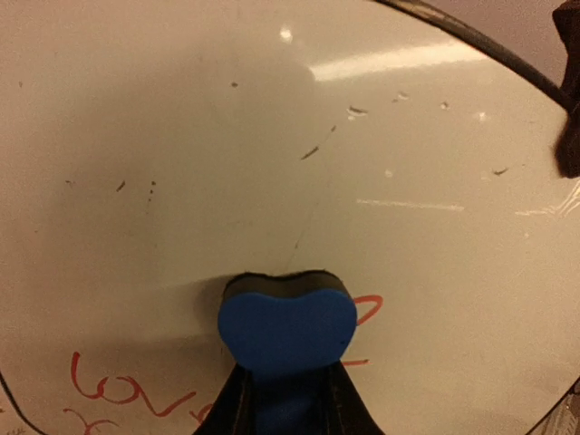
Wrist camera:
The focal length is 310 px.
Operator: Camera distance of the point at (333, 204)? Round it. Tell me briefly.
Robot: 0.09 m.
Operator: Who's farther from the camera here, the point at (435, 29) or the point at (466, 235)? Tell me briefly.
Robot: The point at (466, 235), by depth.
Operator: what is distance of the point at (245, 112) to the camera
Round it. Tell me briefly.
Robot: It's 0.08 m away.
Operator: Find the real distance, not the image one, between the point at (245, 112) and the point at (239, 26). Round it. Tell me briefly.
Robot: It comes to 0.02 m.
Operator: What is the depth value of the point at (288, 354)? Round it. Tell me briefly.
Robot: It's roughly 0.08 m from the lens.
Operator: Quick check: how far is the point at (466, 235) from the point at (333, 204)? Round it. Tell me briefly.
Robot: Straight line: 0.05 m.
Operator: Estimate how far from the lens the point at (239, 26) is. Round it. Tell me briefly.
Robot: I'd estimate 0.07 m.
